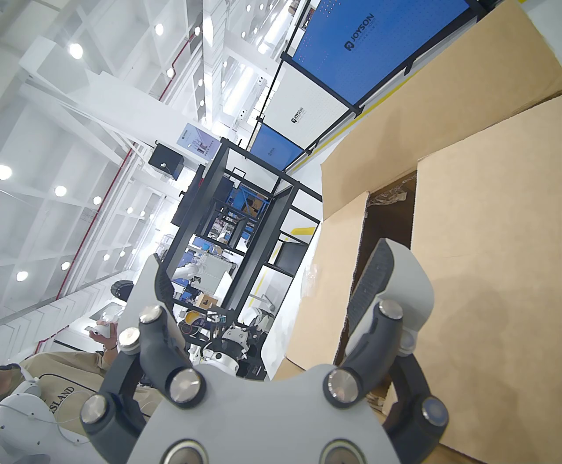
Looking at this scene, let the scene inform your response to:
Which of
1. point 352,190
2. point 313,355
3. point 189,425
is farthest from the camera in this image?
point 352,190

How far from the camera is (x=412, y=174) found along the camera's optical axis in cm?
22.7

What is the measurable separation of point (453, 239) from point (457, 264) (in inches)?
0.86

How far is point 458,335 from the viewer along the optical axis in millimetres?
127

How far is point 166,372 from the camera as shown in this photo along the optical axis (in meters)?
0.062

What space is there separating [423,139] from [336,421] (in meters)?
0.258

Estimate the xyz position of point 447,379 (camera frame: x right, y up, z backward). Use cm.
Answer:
(10.5, -8.8, -12.1)

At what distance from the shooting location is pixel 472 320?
124 millimetres

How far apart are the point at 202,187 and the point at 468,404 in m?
0.895

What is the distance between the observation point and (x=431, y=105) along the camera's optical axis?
208 mm

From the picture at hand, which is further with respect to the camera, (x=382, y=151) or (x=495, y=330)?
(x=382, y=151)

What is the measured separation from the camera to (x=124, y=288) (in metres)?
1.656

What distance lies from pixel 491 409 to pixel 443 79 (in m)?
0.281

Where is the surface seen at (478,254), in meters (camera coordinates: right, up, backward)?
(0.141, -0.014, -0.137)

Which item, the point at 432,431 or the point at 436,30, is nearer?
the point at 432,431

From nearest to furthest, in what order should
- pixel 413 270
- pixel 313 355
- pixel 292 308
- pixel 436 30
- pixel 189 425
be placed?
pixel 189 425, pixel 413 270, pixel 313 355, pixel 292 308, pixel 436 30

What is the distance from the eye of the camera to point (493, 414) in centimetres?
9.5

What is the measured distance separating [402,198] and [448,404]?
0.208 metres

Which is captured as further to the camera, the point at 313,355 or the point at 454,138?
the point at 313,355

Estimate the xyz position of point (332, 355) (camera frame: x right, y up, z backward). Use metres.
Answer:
(0.059, -0.125, -0.215)

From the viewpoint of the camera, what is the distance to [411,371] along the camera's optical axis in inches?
3.08

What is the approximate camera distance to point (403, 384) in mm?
78
